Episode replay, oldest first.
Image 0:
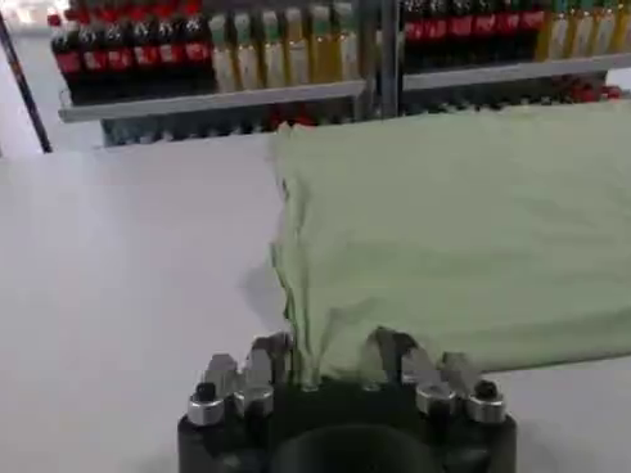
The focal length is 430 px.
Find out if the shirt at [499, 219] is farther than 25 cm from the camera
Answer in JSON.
{"value": true}
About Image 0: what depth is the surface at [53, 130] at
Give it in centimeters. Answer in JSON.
{"value_cm": 166.1}
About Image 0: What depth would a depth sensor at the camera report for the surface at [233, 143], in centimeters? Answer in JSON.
{"value_cm": 56.3}
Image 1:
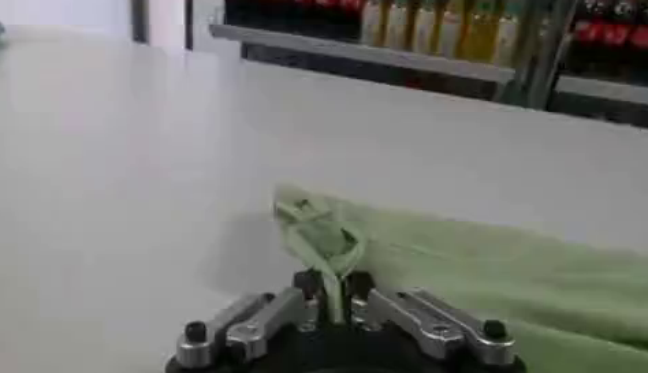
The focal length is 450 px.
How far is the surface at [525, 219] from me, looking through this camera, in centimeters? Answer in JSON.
{"value_cm": 32.9}
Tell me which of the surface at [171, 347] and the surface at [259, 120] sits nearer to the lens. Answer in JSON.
{"value": "surface at [171, 347]"}
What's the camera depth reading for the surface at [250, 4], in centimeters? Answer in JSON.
{"value_cm": 131.9}
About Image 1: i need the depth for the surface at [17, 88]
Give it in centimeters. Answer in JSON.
{"value_cm": 44.2}
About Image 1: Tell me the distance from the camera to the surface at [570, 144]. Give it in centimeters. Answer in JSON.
{"value_cm": 49.1}
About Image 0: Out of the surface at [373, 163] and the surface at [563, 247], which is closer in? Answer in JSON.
{"value": "surface at [563, 247]"}
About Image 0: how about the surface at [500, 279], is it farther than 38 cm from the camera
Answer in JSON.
{"value": false}
